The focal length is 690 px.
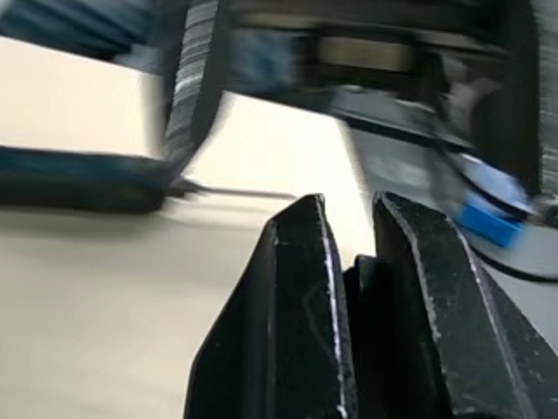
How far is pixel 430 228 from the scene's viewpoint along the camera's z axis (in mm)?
80

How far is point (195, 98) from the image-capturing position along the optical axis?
0.117 metres

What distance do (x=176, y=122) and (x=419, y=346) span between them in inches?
2.51

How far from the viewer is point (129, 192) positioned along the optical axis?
432mm

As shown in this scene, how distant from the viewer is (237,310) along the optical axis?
0.072 metres

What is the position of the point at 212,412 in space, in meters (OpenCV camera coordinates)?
(-0.006, 0.018, 0.063)

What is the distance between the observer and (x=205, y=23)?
4.96 inches

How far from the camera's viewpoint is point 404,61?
0.580 feet

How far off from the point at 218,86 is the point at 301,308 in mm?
66

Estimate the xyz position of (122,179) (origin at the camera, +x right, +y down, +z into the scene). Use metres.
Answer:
(-0.097, -0.019, 0.430)

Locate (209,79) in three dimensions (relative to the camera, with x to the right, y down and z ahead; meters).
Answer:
(-0.012, -0.023, 0.121)

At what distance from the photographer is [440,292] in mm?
69

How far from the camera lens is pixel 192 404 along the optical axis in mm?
65

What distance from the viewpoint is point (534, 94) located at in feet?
0.398
